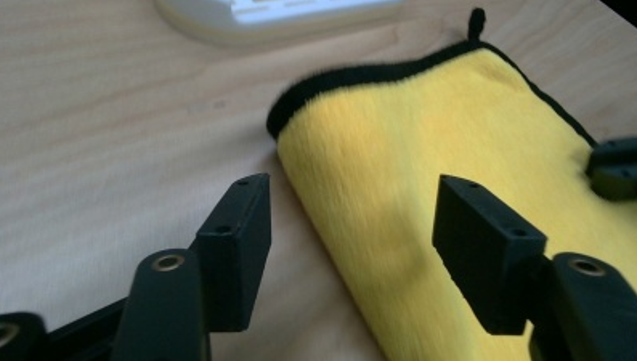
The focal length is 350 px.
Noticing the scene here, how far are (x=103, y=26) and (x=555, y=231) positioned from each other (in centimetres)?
22.7

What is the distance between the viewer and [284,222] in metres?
0.130

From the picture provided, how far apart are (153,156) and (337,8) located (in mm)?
130

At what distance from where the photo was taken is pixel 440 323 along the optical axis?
0.102 meters

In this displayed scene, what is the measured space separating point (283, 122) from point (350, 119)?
2.6 cm

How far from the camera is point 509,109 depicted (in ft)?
0.642

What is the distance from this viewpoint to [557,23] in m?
0.314

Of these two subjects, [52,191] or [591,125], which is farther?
[591,125]

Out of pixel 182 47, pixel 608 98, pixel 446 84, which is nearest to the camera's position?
pixel 182 47

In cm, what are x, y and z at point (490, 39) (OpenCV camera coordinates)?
(12.8, -10.6, 25.8)

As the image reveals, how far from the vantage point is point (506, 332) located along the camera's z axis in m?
0.073

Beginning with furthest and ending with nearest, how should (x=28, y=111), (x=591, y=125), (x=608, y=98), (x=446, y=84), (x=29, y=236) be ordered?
(x=608, y=98) > (x=591, y=125) > (x=446, y=84) > (x=28, y=111) > (x=29, y=236)

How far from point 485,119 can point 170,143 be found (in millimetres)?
156

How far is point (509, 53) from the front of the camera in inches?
10.06

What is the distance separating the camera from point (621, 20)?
36.8 centimetres

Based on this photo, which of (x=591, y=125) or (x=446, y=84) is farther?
(x=591, y=125)

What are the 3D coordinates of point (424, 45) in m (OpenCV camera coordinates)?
(0.069, -0.088, 0.225)

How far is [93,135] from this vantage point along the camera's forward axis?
0.127m

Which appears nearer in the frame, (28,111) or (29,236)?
(29,236)

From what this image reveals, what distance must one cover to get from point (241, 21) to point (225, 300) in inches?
5.34

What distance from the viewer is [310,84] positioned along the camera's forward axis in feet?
0.434

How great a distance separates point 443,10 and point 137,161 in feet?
0.791

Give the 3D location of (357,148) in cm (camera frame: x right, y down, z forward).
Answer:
(1.4, -1.1, 12.3)
